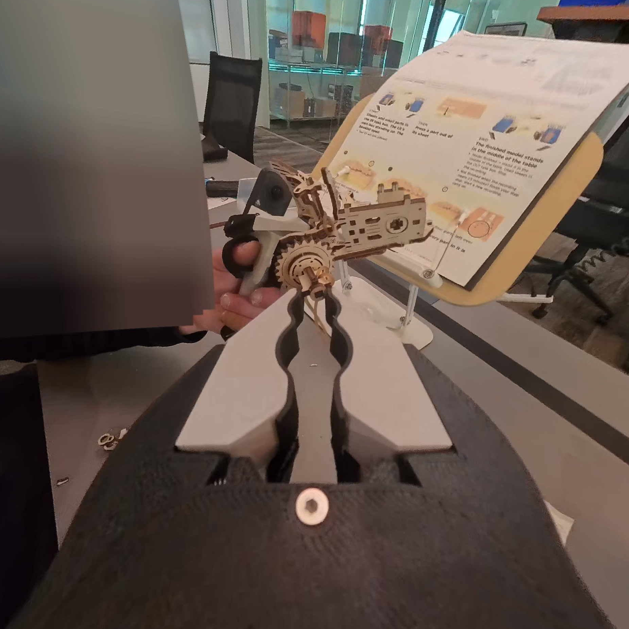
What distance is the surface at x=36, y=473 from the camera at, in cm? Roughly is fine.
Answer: Close to 30 centimetres.
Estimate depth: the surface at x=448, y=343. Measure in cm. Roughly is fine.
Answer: The surface at x=448, y=343 sits about 49 centimetres away.
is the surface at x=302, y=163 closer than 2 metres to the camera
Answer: no
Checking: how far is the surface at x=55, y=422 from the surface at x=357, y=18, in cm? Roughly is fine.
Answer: Around 627 centimetres, point to point.
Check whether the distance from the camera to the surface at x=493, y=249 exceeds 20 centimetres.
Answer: yes
